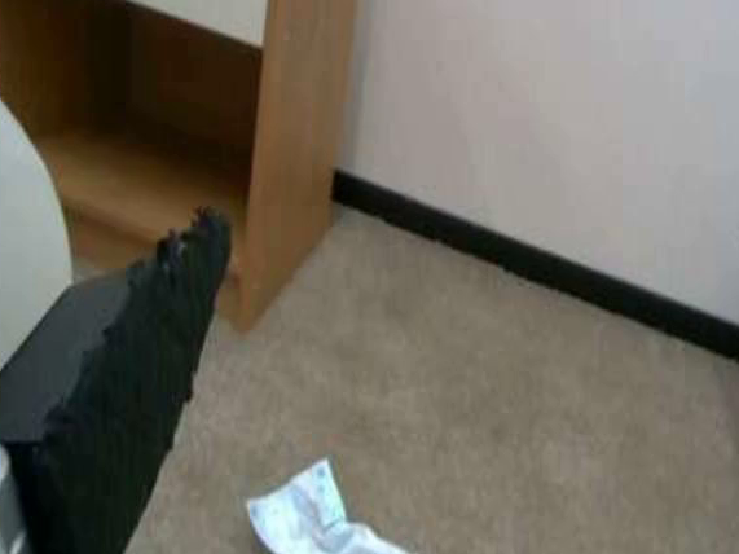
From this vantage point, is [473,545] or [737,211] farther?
[737,211]

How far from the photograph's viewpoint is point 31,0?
863 mm

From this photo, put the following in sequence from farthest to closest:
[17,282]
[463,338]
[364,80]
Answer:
[364,80], [463,338], [17,282]

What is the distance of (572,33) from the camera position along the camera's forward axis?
3.047 feet

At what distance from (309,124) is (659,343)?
60.6 centimetres

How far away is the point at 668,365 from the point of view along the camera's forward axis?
930 millimetres

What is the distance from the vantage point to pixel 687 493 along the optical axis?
0.729 metres

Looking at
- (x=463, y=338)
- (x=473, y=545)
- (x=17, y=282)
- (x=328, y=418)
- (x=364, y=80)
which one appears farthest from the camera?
(x=364, y=80)

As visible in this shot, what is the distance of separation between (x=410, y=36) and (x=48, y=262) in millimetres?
817

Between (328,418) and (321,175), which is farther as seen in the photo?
(321,175)

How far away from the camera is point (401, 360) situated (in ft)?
2.707

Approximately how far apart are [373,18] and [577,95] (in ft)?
1.119

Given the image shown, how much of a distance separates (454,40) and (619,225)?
349mm

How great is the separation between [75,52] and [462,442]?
0.704m

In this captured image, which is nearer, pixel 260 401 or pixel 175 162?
pixel 260 401

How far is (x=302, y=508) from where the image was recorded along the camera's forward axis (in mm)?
580

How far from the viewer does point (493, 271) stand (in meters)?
1.048

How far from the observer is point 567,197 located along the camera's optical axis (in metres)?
1.003

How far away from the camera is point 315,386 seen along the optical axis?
759mm

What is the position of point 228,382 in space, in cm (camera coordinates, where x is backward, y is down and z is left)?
(-73.9, 8.9, 15.6)

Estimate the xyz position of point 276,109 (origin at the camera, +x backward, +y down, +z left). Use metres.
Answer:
(-0.743, -0.147, 0.106)

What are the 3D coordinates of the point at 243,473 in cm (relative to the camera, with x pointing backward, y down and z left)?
(-64.7, 14.5, 12.1)

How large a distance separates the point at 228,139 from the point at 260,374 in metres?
0.409
